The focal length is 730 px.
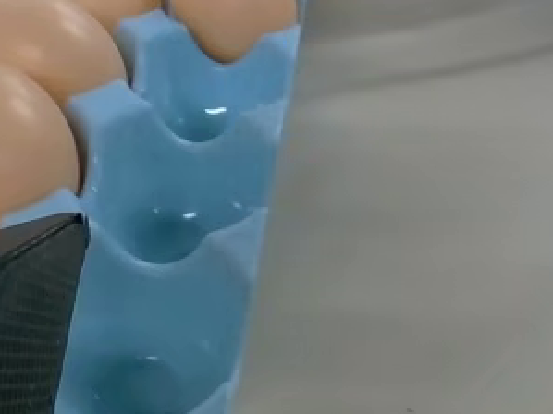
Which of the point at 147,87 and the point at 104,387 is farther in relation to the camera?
the point at 147,87

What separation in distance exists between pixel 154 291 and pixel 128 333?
0.011 m

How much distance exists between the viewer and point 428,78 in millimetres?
281

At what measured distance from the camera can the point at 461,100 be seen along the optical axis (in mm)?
269

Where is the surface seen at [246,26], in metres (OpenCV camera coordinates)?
(-0.010, -0.059, 0.235)

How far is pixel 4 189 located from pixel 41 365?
0.297 ft

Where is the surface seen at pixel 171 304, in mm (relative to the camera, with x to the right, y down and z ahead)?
(-22, 21, 155)

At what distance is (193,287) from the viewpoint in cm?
15.4

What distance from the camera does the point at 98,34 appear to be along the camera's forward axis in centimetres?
20.6

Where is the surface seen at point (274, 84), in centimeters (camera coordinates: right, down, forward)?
(-0.1, -3.7, 21.9)

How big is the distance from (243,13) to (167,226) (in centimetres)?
8.3

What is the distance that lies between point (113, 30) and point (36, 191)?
78 millimetres

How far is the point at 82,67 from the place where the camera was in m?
0.198

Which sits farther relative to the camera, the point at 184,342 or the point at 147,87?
the point at 147,87

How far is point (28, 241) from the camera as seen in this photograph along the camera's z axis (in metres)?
0.085

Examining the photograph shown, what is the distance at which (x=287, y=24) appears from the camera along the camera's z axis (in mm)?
240

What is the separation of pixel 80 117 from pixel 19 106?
18 mm

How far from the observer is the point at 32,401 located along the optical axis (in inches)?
3.20

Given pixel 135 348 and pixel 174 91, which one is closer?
pixel 135 348

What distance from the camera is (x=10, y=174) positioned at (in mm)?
165
